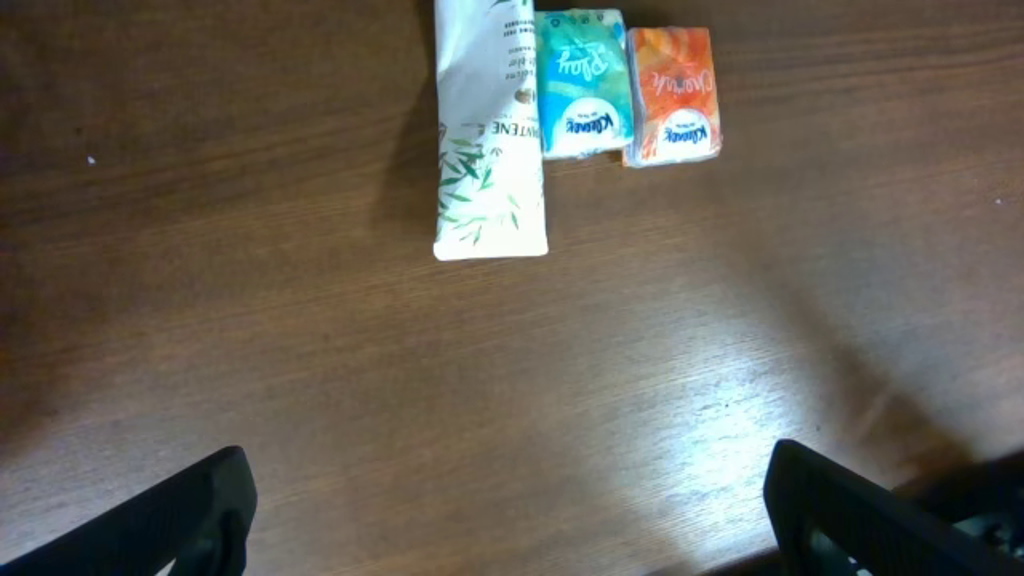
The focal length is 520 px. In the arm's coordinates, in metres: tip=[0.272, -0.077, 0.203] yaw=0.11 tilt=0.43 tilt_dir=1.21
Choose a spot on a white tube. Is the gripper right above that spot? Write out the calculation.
White tube: at (488, 154)
Where the gripper would land: (438, 318)
Error right in the picture ≈ 0.023 m
Error up in the picture ≈ 0.089 m
Picture right, in the arm's axes = (cos(yaw), sin(yaw)) = (cos(0.11), sin(0.11)) = (0.994, 0.110)
Picture up, in the arm's axes = (-sin(yaw), cos(yaw)) = (-0.110, 0.994)
Move = error right × picture right + error up × picture up = 0.023 × (0.994, 0.110) + 0.089 × (-0.110, 0.994) = (0.013, 0.091) m
New position = tip + move = (0.272, -0.077) + (0.013, 0.091) = (0.285, 0.014) m
Distance to move = √(0.013² + 0.091²) = 0.092 m
Lined up (within 0.02 m)? 0.092 ≥ 0.02, so no
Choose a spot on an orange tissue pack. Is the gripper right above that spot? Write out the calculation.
Orange tissue pack: at (677, 130)
Where the gripper would land: (438, 318)
Error right in the picture ≈ 0.132 m
Error up in the picture ≈ 0.108 m
Picture right, in the arm's axes = (cos(yaw), sin(yaw)) = (cos(0.11), sin(0.11)) = (0.994, 0.110)
Picture up, in the arm's axes = (-sin(yaw), cos(yaw)) = (-0.110, 0.994)
Move = error right × picture right + error up × picture up = 0.132 × (0.994, 0.110) + 0.108 × (-0.110, 0.994) = (0.119, 0.122) m
New position = tip + move = (0.272, -0.077) + (0.119, 0.122) = (0.391, 0.045) m
Distance to move = √(0.119² + 0.122²) = 0.170 m
Lined up (within 0.02 m)? 0.170 ≥ 0.02, so no
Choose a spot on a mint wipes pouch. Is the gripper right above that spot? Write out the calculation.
Mint wipes pouch: at (584, 98)
Where the gripper would land: (438, 318)
Error right in the picture ≈ 0.077 m
Error up in the picture ≈ 0.122 m
Picture right, in the arm's axes = (cos(yaw), sin(yaw)) = (cos(0.11), sin(0.11)) = (0.994, 0.110)
Picture up, in the arm's axes = (-sin(yaw), cos(yaw)) = (-0.110, 0.994)
Move = error right × picture right + error up × picture up = 0.077 × (0.994, 0.110) + 0.122 × (-0.110, 0.994) = (0.063, 0.130) m
New position = tip + move = (0.272, -0.077) + (0.063, 0.130) = (0.335, 0.053) m
Distance to move = √(0.063² + 0.130²) = 0.144 m
Lined up (within 0.02 m)? 0.144 ≥ 0.02, so no
